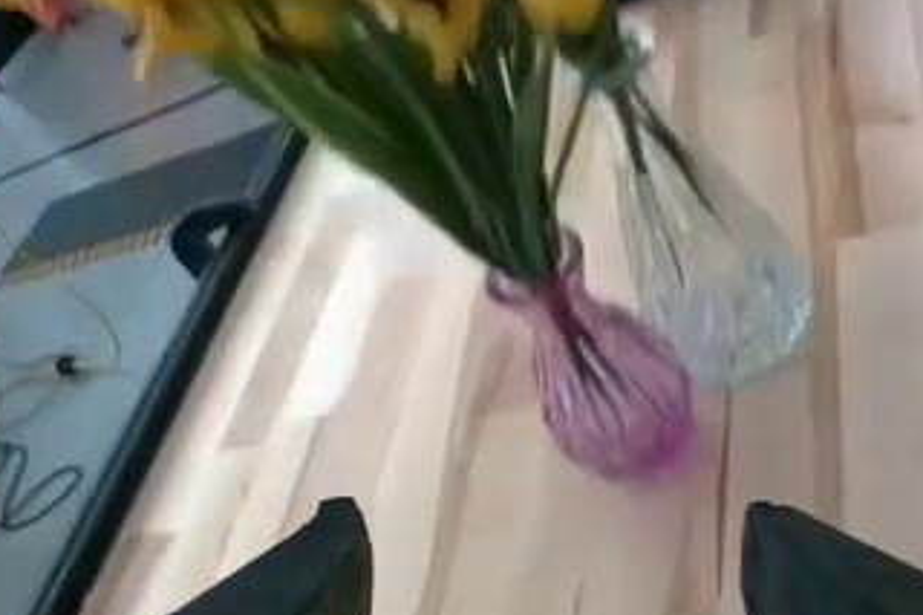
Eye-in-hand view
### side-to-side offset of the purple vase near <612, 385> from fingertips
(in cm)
4.0 right

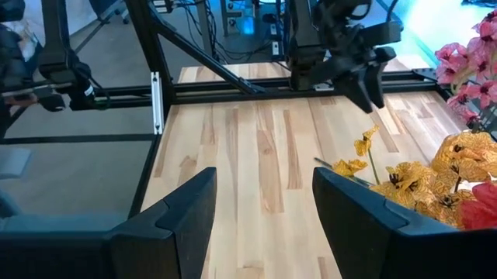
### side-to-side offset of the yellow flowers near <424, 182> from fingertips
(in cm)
11.4 right

